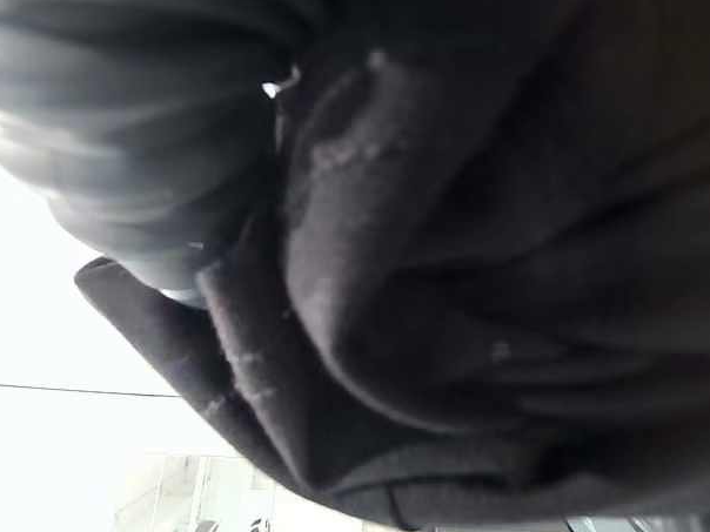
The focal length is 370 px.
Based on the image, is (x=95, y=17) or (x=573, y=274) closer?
(x=95, y=17)

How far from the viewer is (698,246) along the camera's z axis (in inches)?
3.35

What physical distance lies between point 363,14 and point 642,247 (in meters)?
0.08

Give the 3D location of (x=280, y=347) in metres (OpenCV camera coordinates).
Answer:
(-0.017, 0.019, 0.084)

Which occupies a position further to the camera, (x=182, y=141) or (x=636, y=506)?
(x=636, y=506)

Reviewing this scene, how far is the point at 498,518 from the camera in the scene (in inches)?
3.66

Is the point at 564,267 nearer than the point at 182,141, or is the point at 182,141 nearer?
the point at 182,141

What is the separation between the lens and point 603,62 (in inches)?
2.59

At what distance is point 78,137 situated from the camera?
0.238 feet

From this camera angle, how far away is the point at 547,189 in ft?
0.28

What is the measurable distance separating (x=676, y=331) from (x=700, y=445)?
29 millimetres

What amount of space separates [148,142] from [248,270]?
0.105 ft

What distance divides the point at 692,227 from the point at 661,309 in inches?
0.76

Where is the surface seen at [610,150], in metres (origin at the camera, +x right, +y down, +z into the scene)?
(0.052, -0.023, 0.079)

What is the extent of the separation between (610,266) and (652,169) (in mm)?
22

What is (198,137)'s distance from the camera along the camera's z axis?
0.07 meters

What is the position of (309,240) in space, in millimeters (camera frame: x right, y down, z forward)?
(-9, -5, 75)

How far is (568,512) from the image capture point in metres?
0.09

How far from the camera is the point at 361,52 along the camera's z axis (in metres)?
0.07

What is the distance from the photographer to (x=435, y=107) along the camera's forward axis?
0.08 m

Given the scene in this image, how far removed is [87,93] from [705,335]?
0.14m
